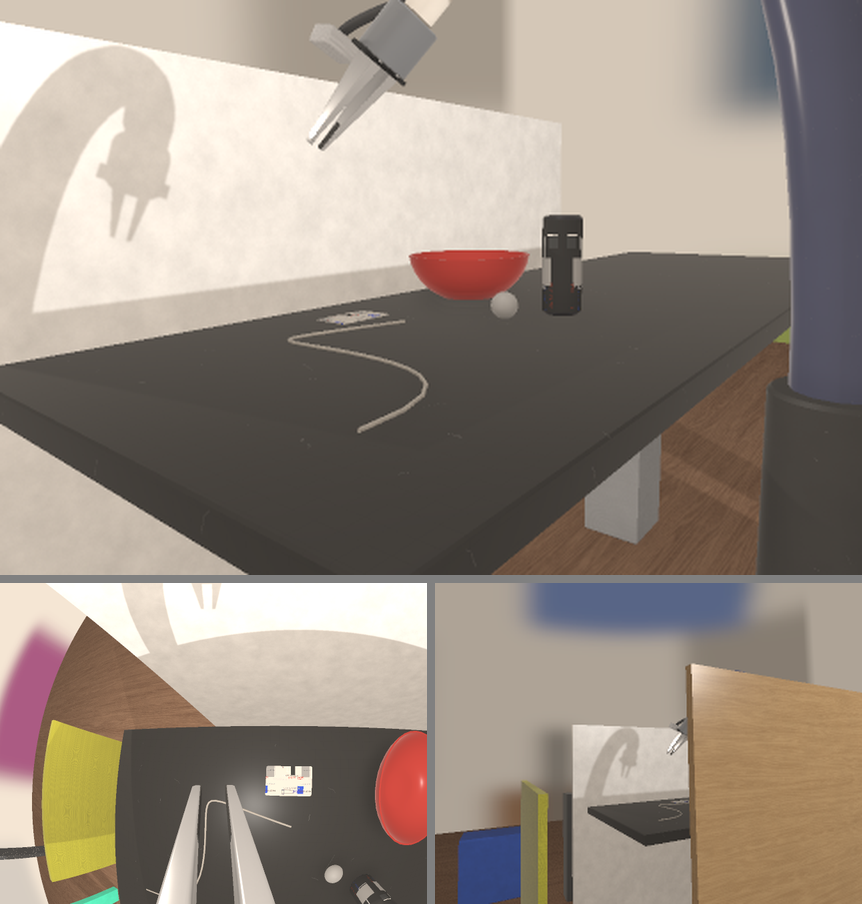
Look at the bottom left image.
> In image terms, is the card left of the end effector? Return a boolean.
false
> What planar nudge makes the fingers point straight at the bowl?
right by 376 mm, down by 94 mm
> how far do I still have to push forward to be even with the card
150 mm
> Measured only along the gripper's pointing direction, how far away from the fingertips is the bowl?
53 mm
